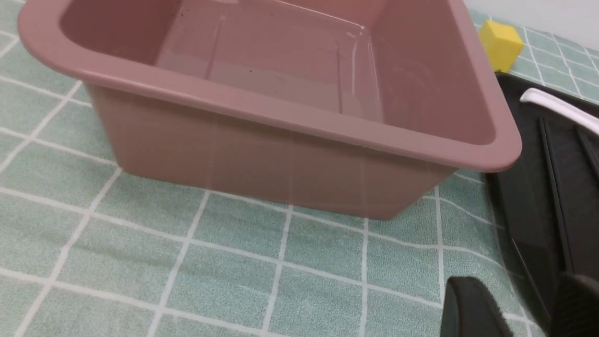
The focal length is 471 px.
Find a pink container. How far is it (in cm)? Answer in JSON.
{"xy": [292, 112], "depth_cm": 19.4}
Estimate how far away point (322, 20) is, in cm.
43.8
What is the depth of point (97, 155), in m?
0.25
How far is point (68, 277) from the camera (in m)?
0.20
